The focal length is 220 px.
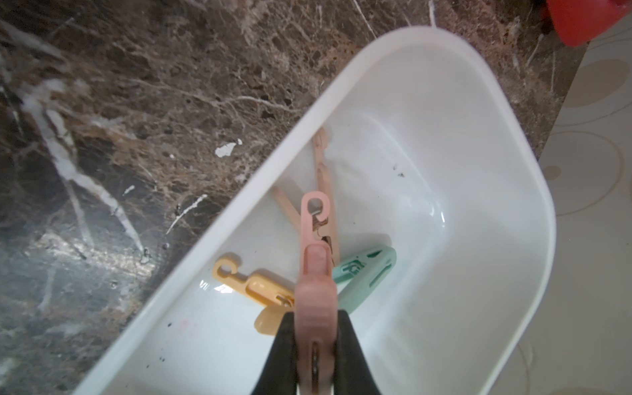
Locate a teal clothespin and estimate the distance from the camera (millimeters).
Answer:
(364, 274), 142 millimeters

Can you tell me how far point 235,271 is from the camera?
0.130m

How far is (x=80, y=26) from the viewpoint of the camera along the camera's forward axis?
9.6 cm

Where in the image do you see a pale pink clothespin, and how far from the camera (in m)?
(324, 177), 0.137 m

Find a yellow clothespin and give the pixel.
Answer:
(252, 281)

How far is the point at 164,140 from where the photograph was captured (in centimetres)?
11.2

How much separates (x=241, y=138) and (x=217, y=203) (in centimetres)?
3.6

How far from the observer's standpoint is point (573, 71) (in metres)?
0.218

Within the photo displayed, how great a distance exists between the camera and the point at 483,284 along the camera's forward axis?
14.7 centimetres

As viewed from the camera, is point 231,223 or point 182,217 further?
point 182,217

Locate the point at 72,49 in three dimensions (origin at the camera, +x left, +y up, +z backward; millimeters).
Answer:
(105, 60, -96)

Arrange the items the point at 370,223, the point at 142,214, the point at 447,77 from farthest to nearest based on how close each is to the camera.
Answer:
the point at 370,223
the point at 142,214
the point at 447,77

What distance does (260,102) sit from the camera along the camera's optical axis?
0.410ft

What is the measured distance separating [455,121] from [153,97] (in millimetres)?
148

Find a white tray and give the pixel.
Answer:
(481, 101)

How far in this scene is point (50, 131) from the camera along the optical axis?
0.097 m

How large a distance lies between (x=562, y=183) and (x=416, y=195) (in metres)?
0.224

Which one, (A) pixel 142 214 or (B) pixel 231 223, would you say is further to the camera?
(A) pixel 142 214

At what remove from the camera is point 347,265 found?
0.480ft

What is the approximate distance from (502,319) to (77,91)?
0.803ft

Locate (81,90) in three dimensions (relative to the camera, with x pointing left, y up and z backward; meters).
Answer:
(0.104, 0.044, -0.099)
